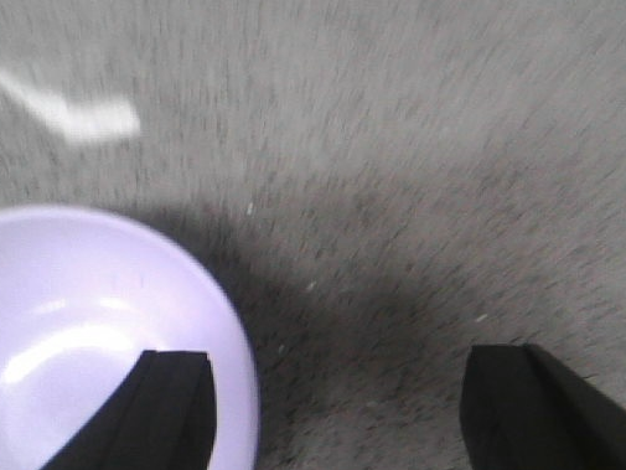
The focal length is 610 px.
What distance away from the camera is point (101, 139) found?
0.27 meters

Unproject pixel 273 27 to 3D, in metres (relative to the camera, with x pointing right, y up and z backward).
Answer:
(-0.019, 0.098, -0.291)

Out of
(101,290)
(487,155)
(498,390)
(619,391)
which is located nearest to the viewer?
(498,390)

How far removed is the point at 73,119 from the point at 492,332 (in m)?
0.20

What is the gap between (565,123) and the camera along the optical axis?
0.940 feet

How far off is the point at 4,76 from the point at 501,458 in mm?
268

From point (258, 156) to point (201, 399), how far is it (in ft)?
0.59

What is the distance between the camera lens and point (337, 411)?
24.5 centimetres

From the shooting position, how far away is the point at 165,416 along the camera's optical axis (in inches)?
3.64

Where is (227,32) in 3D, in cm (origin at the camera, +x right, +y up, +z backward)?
(-4.0, 9.5, -28.9)

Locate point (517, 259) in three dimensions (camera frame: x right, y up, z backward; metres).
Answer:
(0.090, -0.011, -0.266)

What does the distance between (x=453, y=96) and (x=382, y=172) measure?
0.05 meters

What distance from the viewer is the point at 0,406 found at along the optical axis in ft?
0.73

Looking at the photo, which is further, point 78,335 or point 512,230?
point 512,230

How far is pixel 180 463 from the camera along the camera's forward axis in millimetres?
89

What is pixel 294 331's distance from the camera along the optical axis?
25.3cm

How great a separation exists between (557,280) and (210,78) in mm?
179

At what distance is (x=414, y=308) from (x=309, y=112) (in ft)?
0.33

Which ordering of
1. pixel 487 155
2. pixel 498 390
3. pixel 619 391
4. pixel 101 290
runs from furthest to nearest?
pixel 487 155, pixel 619 391, pixel 101 290, pixel 498 390

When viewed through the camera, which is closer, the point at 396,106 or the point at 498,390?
the point at 498,390

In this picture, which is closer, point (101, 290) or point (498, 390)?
point (498, 390)

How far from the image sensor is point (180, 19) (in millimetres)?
290

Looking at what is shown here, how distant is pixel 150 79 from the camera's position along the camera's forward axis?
27.9 centimetres
